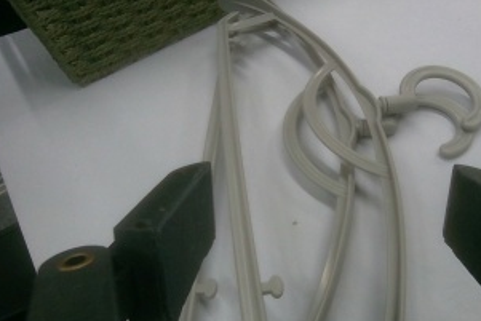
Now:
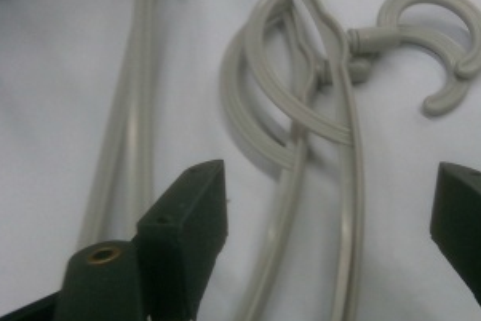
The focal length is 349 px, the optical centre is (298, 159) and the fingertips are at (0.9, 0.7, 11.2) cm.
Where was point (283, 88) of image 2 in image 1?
[333, 138]
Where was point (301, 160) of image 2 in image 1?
[351, 192]
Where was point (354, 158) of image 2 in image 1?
[393, 186]
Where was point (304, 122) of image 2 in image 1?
[350, 160]
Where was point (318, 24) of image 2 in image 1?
[355, 94]
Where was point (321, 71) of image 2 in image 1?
[360, 127]
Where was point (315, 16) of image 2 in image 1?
[353, 88]
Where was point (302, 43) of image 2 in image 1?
[343, 108]
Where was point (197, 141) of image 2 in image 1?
[267, 183]
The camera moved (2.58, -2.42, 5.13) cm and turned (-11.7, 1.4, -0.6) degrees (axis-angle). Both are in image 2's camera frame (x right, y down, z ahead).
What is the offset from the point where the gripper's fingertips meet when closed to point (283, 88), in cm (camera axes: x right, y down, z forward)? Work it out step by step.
In image 1: (333, 138)
Lens distortion: small
Without the rotation = (333, 138) rotated by (11.7, -1.4, 0.6) degrees = (326, 65)
Parallax in x = 326 − 283 = 43 px
Pixels from centre = 326 − 298 = 28 px
Depth = (focal length × move right − pixels from centre × move ahead) ÷ parallax = (349 × 2.58 − 28 × 5.13) ÷ 43 = (900.42 − 143.64) ÷ 43 = 756.78 ÷ 43 = 17.6 cm
Right of the camera = (x − centre x) × depth ÷ focal length = (283 − 298) × 17.6 ÷ 349 = -0.8 cm
Down from the camera = (y − centre y) × depth ÷ focal length = (88 − 159) × 17.6 ÷ 349 = -3.6 cm
From the fingertips = (right, down, depth) − fingertips = (-0.8, -3.6, 17.6) − (0.9, 0.7, 11.2) = (-1.7, -4.3, 6.4) cm
Between the fingers? no
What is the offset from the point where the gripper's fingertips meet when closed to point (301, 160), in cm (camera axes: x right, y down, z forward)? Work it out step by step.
In image 1: (351, 192)
Lens distortion: small
Without the rotation = (351, 192) rotated by (11.7, -1.4, 0.6) degrees = (342, 121)
Parallax in x = 342 − 301 = 41 px
Pixels from centre = 342 − 298 = 44 px
Depth = (focal length × move right − pixels from centre × move ahead) ÷ parallax = (349 × 2.58 − 44 × 5.13) ÷ 41 = (900.42 − 225.72) ÷ 41 = 674.7 ÷ 41 = 16.5 cm
Right of the camera = (x − centre x) × depth ÷ focal length = (301 − 298) × 16.5 ÷ 349 = 0.1 cm
Down from the camera = (y − centre y) × depth ÷ focal length = (160 − 159) × 16.5 ÷ 349 = 0.0 cm
From the fingertips = (right, down, depth) − fingertips = (0.1, 0.0, 16.5) − (0.9, 0.7, 11.2) = (-0.8, -0.7, 5.3) cm
Between the fingers? no
